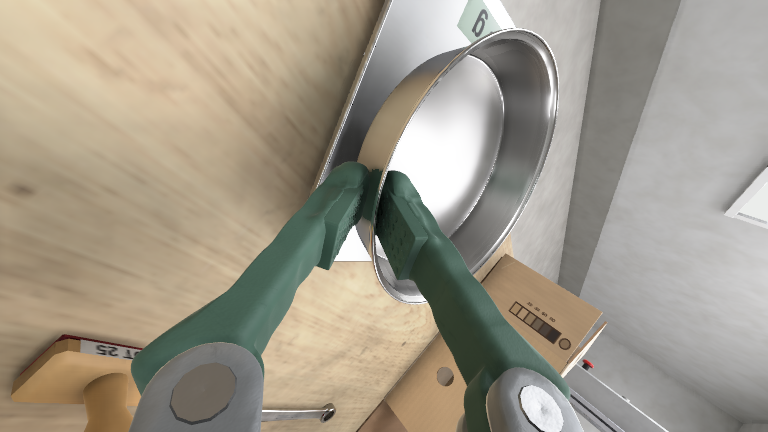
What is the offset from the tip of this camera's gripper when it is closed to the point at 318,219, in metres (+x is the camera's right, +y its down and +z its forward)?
(-0.014, 0.011, -0.041)

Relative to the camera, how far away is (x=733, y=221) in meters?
2.646

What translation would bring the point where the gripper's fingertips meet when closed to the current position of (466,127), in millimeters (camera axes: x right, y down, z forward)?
(57, -43, 45)

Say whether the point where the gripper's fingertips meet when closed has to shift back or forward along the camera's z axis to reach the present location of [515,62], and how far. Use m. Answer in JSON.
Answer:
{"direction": "forward", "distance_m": 0.023}

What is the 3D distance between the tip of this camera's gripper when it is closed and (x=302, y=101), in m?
0.079

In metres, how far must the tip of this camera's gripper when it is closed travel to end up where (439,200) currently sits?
0.075

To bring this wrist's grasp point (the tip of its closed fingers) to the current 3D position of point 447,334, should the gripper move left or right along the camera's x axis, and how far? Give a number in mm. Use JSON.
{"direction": "right", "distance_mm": 26}

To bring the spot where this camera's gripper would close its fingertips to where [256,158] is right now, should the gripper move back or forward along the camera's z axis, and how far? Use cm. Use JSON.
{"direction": "forward", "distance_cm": 3.6}

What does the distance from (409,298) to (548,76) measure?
0.143 meters

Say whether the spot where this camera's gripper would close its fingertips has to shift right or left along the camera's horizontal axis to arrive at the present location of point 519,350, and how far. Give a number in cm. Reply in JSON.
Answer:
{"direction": "right", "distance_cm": 4.1}

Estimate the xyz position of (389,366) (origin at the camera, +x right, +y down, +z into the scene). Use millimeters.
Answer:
(8, 219, 435)

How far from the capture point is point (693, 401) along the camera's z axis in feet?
18.688

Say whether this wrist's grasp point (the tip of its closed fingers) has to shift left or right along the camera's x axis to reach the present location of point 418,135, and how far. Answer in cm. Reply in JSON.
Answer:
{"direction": "right", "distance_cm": 2.5}

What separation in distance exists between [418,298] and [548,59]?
14.5cm

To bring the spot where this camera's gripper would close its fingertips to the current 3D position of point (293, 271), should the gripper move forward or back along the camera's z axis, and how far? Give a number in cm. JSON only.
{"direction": "back", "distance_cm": 5.6}

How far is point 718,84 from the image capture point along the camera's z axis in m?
2.003

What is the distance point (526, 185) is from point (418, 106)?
0.141 metres

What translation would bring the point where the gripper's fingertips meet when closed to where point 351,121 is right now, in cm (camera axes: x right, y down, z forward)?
(-1.2, -4.6, 4.4)

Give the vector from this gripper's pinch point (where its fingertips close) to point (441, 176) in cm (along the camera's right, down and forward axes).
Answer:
(4.3, -1.4, 5.1)

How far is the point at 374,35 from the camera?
165 mm
